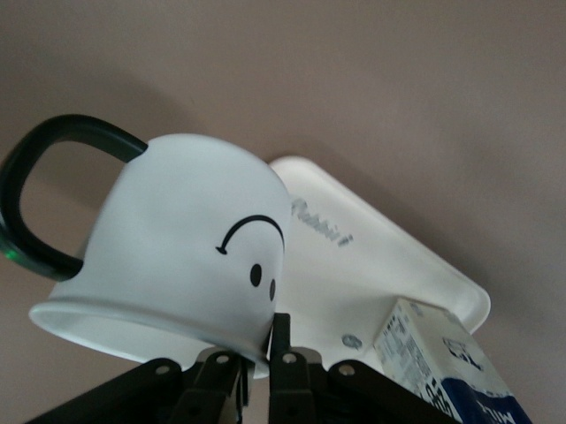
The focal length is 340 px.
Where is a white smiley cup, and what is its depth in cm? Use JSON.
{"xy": [178, 276], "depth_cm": 10.8}
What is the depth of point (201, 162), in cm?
13.3
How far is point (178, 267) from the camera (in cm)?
10.9
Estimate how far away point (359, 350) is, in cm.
40.1
